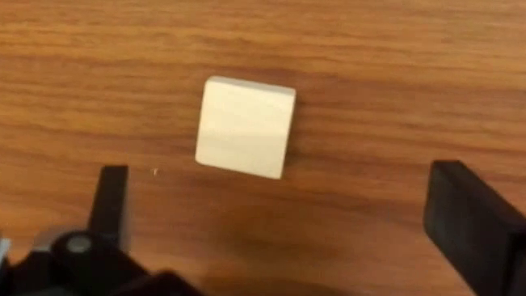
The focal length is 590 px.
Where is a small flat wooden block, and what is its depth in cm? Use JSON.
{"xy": [245, 130], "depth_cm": 21.5}
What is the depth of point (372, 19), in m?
0.208
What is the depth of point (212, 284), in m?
0.242
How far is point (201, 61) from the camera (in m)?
0.224
